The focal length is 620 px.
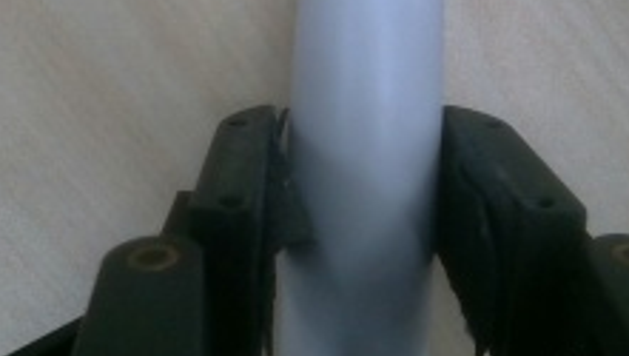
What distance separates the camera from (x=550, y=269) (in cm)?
7.4

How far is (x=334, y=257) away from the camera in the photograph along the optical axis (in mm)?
88

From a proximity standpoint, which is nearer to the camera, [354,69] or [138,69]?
[354,69]

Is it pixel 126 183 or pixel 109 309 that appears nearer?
pixel 109 309

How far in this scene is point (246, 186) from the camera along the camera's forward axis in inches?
2.98

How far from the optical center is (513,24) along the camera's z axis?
0.117 metres

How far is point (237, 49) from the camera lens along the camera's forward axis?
11.4 cm

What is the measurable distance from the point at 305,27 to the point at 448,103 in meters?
0.044

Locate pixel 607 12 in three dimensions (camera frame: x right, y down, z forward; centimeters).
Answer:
(5.6, -3.2, 11.7)

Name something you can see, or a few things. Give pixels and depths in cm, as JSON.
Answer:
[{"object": "toothbrush", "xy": [368, 89], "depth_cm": 8.3}]

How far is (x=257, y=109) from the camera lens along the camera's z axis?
113mm

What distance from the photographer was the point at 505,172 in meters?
0.079

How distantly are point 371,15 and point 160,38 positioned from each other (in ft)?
0.158

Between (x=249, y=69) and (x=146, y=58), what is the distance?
19 millimetres

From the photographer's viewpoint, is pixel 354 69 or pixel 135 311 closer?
pixel 135 311

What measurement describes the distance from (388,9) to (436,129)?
19 mm

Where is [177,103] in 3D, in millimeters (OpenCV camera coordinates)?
(-26, -14, 116)

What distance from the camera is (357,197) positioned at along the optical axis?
0.281 feet
